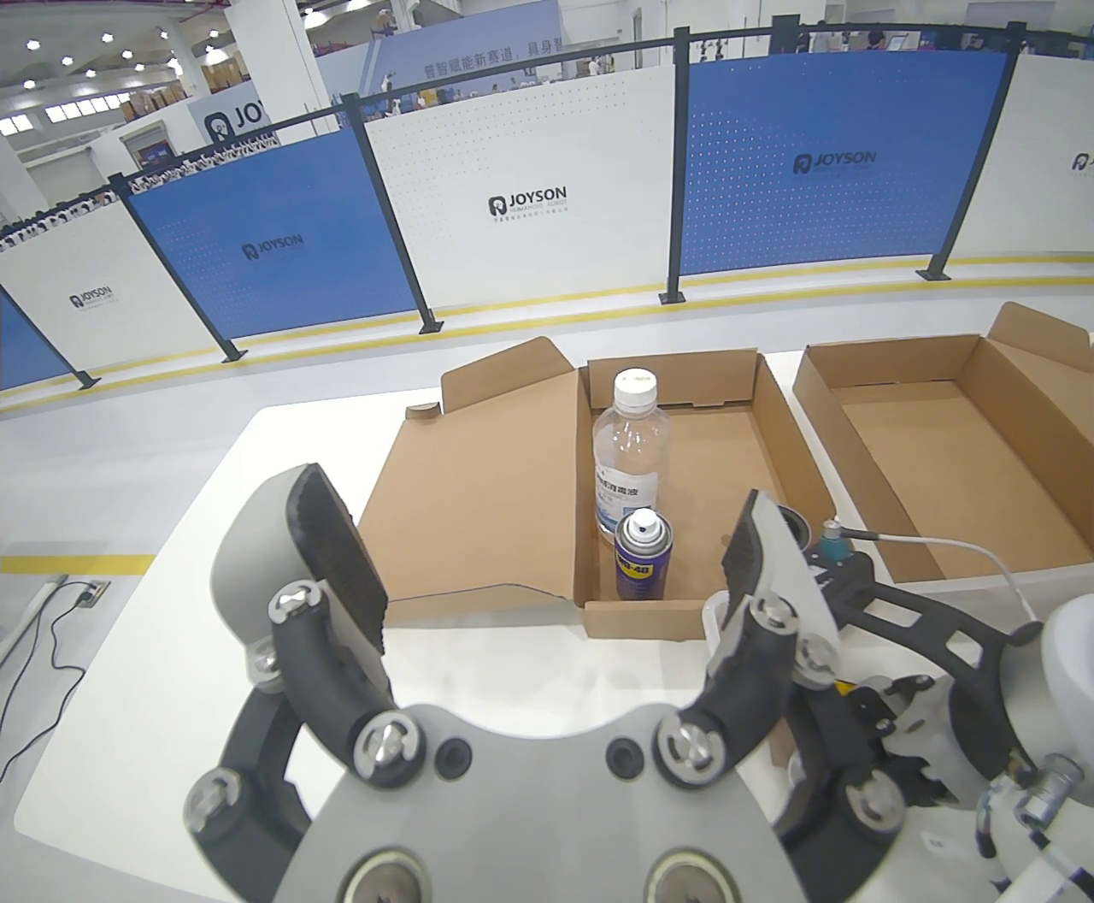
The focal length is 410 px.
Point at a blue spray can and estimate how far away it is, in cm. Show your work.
Pixel: (644, 557)
Opposite edges: (615, 554), (670, 554)
Span in pixels = 670 − 615 = 55 px
Physical span ≈ 4.0 cm
Distance from the camera = focal length × physical span ÷ span in pixels = 410 × 4.0 ÷ 55 = 29.8 cm
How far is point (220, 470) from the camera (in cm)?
59.9
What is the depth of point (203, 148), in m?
1.933
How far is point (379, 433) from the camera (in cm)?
59.5
